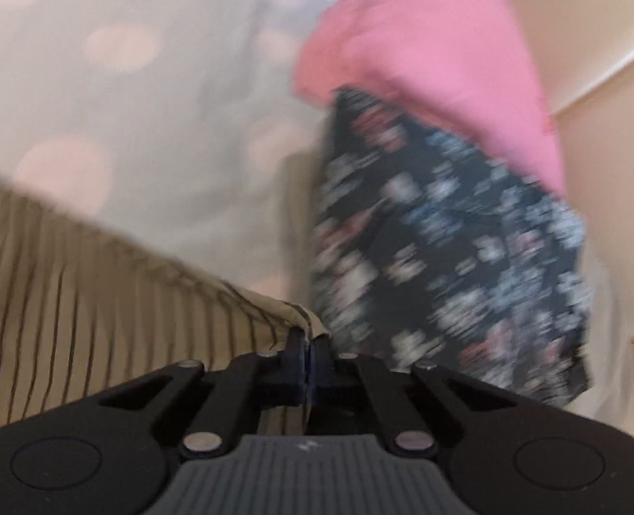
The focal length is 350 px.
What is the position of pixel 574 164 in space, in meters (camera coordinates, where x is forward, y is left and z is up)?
(0.518, -0.479, 0.167)

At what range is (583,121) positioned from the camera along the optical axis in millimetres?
498

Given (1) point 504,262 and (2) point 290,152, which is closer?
(1) point 504,262

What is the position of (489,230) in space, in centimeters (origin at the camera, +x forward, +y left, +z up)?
(20.9, -11.1, 1.7)

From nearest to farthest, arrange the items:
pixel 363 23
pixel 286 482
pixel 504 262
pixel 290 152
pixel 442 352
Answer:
pixel 286 482 < pixel 442 352 < pixel 504 262 < pixel 290 152 < pixel 363 23

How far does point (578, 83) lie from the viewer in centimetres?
49.9

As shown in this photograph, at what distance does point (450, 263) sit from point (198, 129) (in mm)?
207

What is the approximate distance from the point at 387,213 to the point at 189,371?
13.5 centimetres

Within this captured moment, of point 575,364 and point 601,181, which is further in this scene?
point 601,181

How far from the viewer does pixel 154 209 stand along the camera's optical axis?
0.706 ft

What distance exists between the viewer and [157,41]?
0.872 ft

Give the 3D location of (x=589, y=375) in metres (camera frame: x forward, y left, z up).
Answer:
(0.224, -0.231, -0.103)

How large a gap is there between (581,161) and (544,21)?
0.374 metres

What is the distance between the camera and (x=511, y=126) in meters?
0.386

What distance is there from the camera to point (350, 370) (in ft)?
0.303

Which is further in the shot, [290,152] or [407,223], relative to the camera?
[290,152]

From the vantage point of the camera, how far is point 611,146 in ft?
1.455

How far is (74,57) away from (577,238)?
0.459 metres

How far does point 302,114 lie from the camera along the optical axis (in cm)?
32.1

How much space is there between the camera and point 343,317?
0.535 ft

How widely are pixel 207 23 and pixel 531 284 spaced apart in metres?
0.391

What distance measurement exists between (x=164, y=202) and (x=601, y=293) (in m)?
0.488

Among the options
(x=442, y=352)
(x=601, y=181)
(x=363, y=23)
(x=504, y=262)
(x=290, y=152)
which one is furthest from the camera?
(x=601, y=181)
